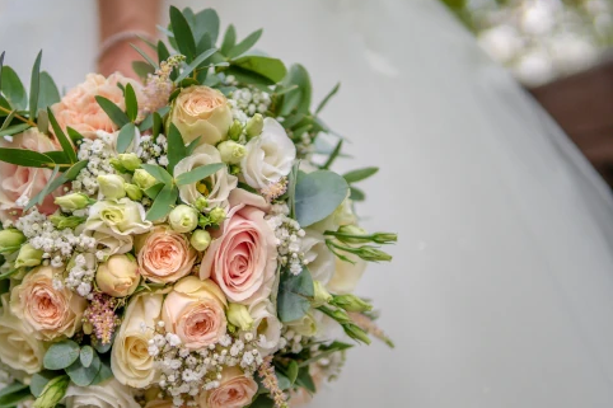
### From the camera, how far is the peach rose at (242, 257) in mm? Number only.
566

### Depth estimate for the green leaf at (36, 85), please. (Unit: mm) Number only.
592

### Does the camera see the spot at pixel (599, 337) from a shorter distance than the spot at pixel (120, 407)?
no

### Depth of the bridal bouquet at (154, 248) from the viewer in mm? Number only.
558

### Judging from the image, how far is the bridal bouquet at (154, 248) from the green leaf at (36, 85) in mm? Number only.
129

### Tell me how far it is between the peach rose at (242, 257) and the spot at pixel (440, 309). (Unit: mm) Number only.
226

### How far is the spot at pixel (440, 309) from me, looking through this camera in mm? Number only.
728

